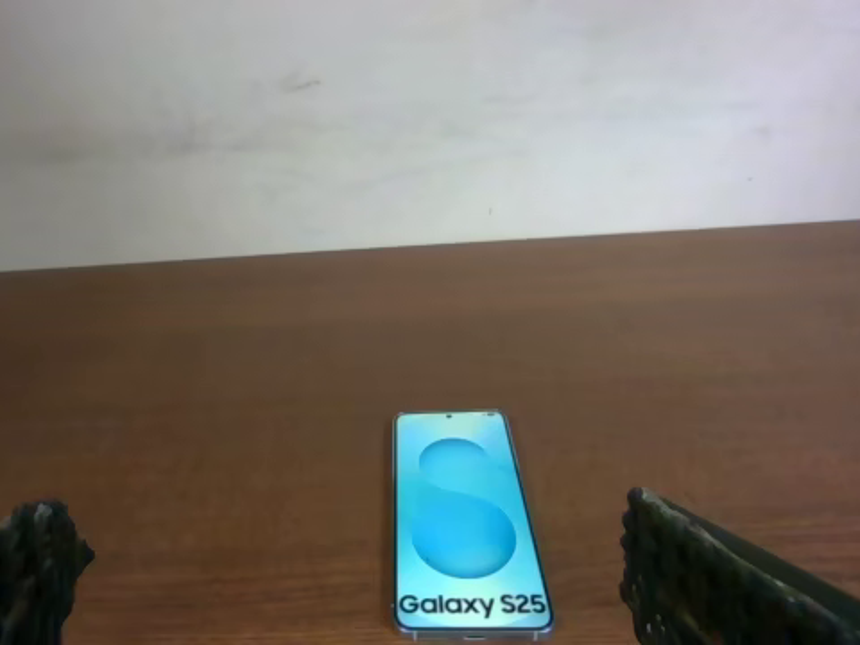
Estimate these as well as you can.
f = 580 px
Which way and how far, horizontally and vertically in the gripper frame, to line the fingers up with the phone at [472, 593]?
5.3 centimeters to the right / 15.1 centimeters down
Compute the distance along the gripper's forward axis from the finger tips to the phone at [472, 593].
11.0 centimeters
